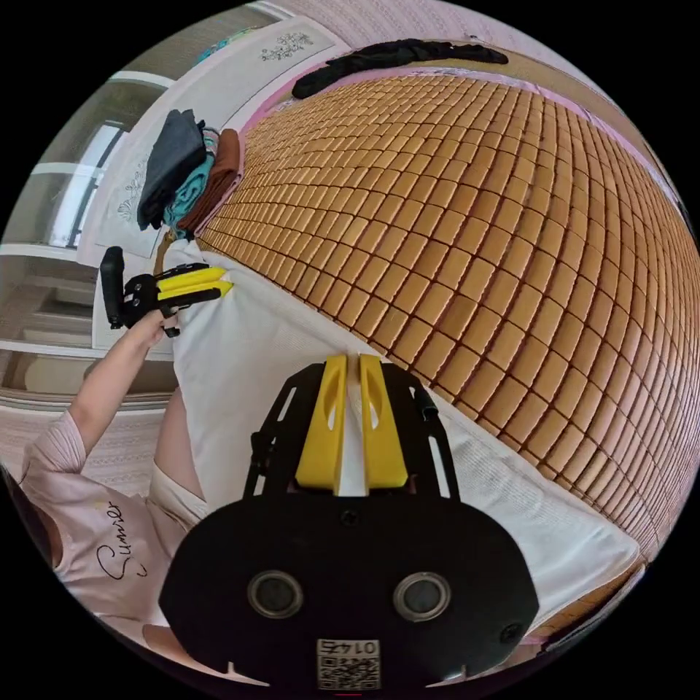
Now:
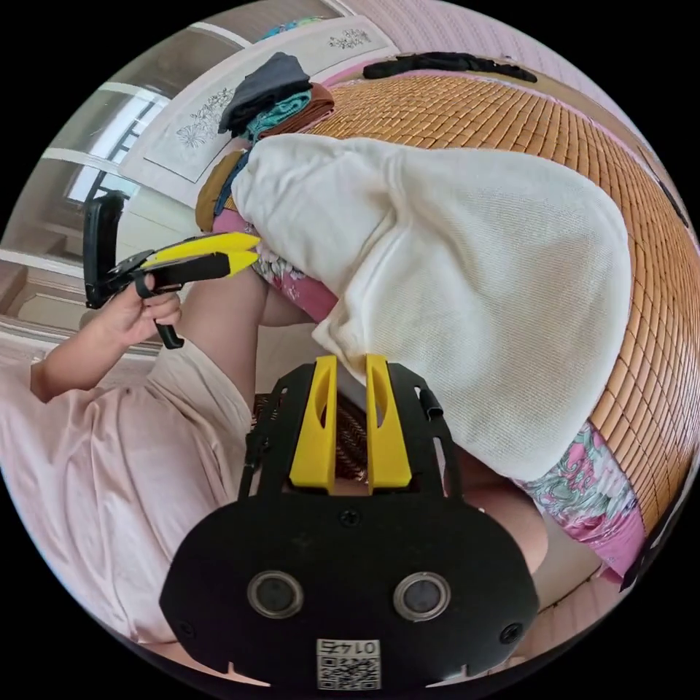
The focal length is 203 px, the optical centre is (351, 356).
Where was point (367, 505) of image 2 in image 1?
on the gripper
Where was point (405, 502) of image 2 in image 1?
on the gripper
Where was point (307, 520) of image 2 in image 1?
on the gripper
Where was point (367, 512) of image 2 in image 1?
on the gripper
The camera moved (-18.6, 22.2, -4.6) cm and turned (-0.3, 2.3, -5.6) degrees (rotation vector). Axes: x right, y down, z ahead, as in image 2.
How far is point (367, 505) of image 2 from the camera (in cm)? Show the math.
Match in image 1: it moves with the camera, so can't triangulate
Depth ≈ 4.7 cm
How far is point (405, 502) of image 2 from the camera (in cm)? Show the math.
Match in image 1: it moves with the camera, so can't triangulate
Depth ≈ 4.7 cm
